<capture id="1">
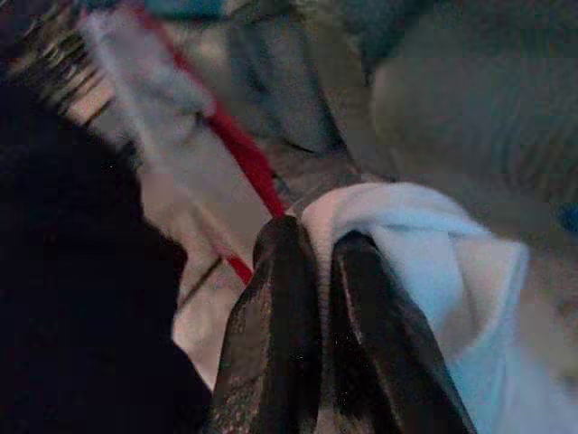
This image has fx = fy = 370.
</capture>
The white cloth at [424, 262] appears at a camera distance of 85 mm.
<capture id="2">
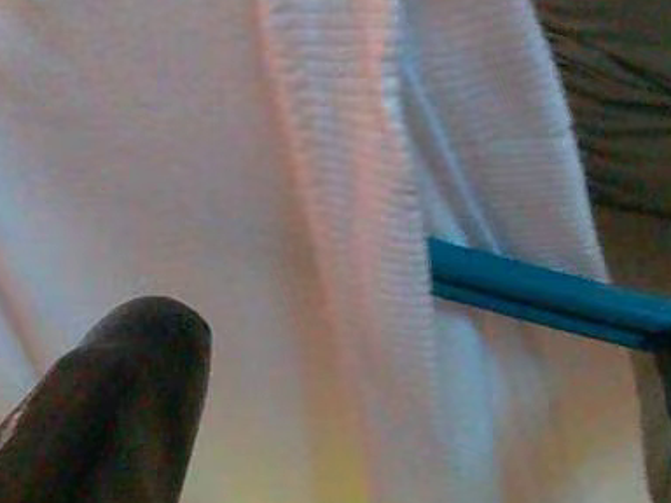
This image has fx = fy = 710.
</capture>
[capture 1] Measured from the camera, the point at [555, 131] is 467 mm away.
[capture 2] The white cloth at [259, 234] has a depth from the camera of 120 mm.
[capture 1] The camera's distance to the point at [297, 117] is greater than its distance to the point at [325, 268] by 900 mm.
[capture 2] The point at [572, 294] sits 103 mm from the camera.
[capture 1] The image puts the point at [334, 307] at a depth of 68 mm.
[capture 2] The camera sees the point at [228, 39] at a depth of 107 mm.
